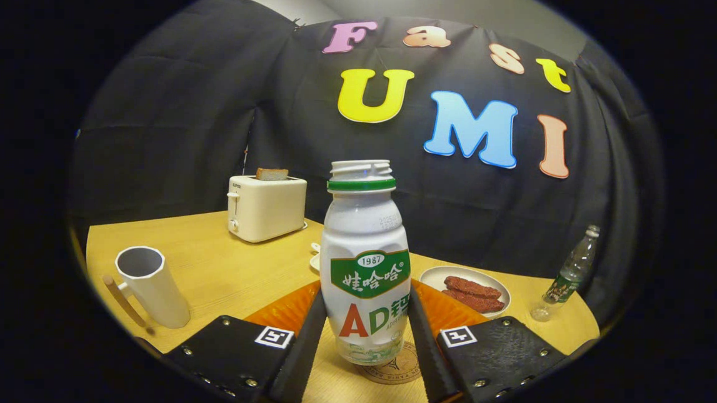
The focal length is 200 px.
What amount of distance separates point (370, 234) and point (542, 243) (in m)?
0.816

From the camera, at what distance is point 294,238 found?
54.8cm

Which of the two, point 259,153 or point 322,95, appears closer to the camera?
point 322,95

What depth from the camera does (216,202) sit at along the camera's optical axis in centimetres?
102.9

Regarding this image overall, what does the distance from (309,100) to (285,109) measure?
0.166 m

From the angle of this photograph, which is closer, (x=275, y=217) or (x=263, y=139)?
(x=275, y=217)

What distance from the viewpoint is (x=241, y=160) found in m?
1.114

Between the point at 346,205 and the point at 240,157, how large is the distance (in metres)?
1.277

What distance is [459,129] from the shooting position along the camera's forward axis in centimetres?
64.2

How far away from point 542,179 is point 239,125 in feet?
5.115

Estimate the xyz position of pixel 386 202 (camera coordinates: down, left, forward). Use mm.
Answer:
(1, -15, 108)

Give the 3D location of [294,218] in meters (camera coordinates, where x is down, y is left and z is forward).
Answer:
(0.060, 0.192, 0.589)

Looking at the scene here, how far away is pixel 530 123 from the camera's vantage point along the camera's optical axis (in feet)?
1.684

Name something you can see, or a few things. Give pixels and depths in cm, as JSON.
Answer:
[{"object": "uncapped white bottle", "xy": [364, 262], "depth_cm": 9.8}]

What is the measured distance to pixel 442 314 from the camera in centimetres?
8.8

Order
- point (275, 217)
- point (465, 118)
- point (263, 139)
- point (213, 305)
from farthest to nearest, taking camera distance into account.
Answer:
point (263, 139)
point (465, 118)
point (275, 217)
point (213, 305)

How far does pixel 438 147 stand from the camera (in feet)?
2.239

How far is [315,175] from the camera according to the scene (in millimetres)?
907
